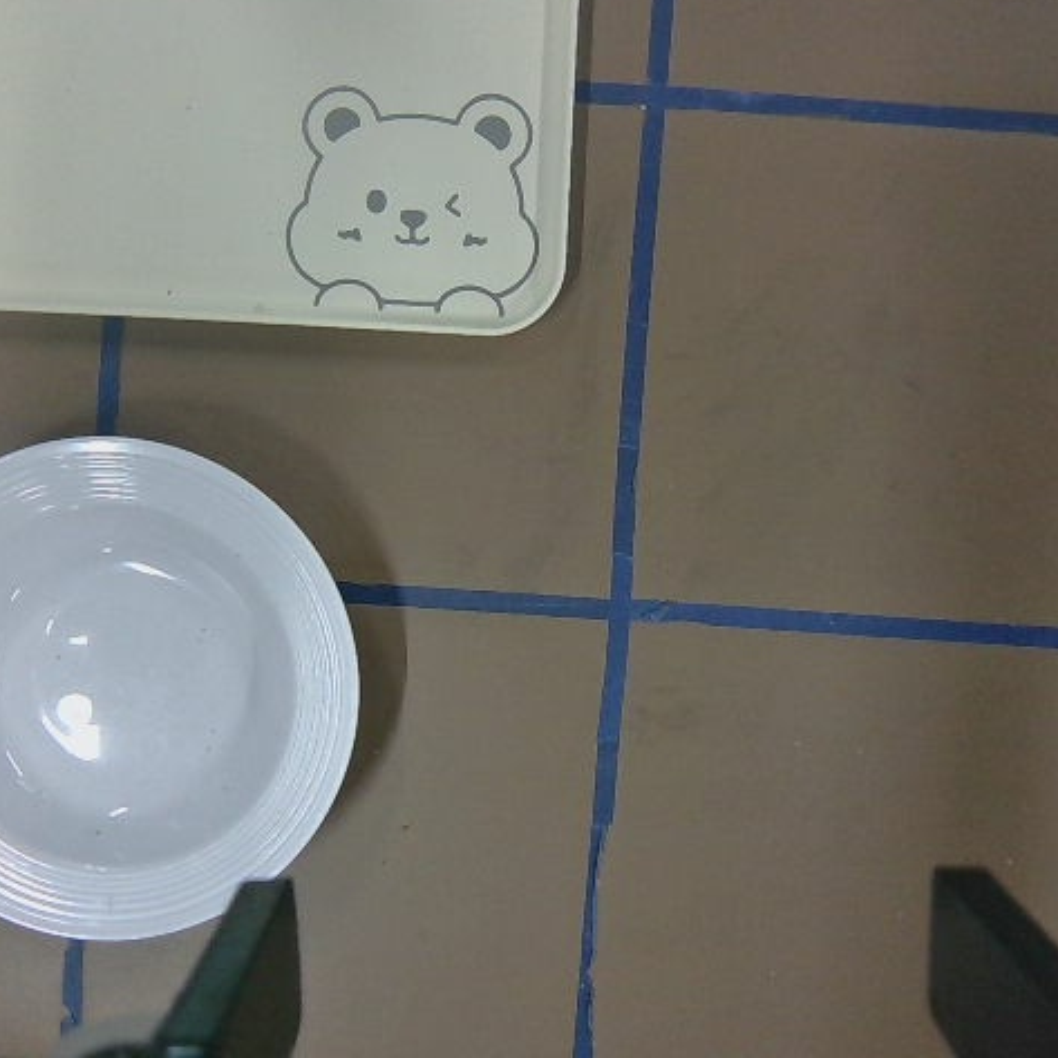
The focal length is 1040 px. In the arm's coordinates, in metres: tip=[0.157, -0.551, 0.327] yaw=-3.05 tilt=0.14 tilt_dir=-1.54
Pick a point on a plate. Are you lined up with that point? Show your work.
Plate: at (106, 676)
Spot straight below the gripper: (553, 667)
Offset right in the picture ≈ -0.208 m
Offset up in the picture ≈ 0.002 m
Picture right, in the arm's axes = (cos(yaw), sin(yaw)) = (cos(-3.05), sin(-3.05)) = (-0.996, -0.091)
Picture up, in the arm's axes = (-sin(yaw), cos(yaw)) = (0.091, -0.996)
Move = offset right · picture right + offset up · picture up = -0.208 · (-0.996, -0.091) + 0.002 · (0.091, -0.996) = (0.207, 0.017) m
New position = tip + move = (0.157, -0.551) + (0.207, 0.017) = (0.364, -0.534) m
Length of the move = √(0.207² + 0.017²) = 0.208 m
Lined up (within 0.02 m)? 0.208 ≥ 0.02, so no
